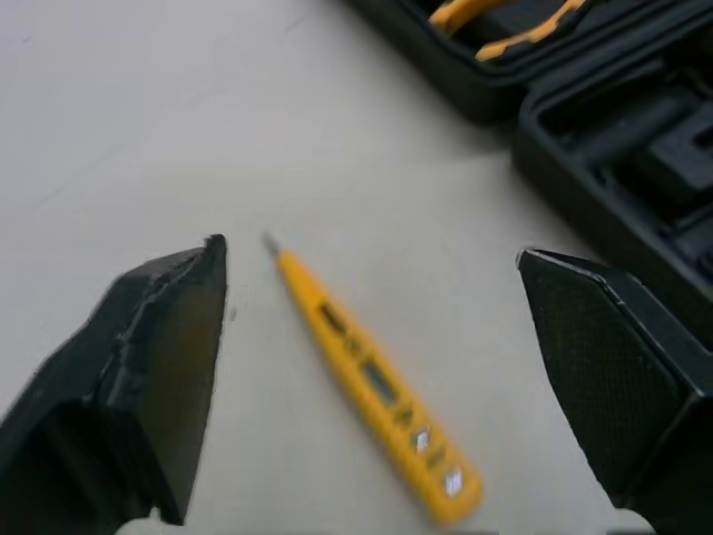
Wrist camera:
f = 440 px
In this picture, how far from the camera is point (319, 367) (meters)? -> about 0.157m
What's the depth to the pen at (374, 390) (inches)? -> about 5.8in
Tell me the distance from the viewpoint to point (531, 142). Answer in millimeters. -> about 175mm
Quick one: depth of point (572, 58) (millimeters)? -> about 183mm
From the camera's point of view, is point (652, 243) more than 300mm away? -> no
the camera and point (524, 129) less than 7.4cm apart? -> no
